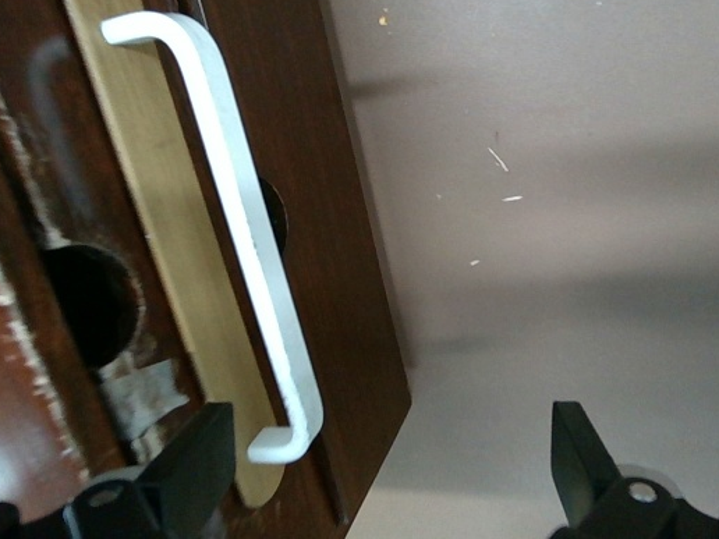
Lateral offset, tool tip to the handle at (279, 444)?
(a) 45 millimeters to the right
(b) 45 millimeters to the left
b
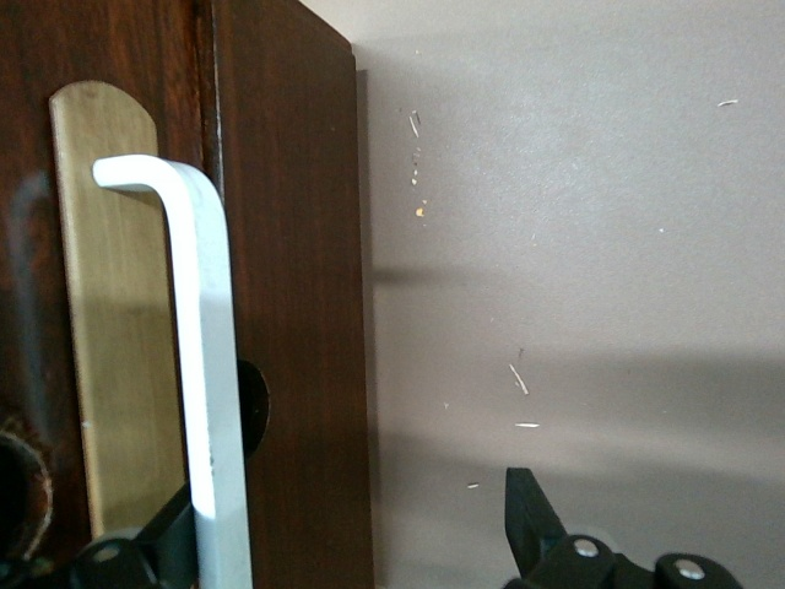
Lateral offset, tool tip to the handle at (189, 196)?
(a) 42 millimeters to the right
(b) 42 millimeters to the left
b
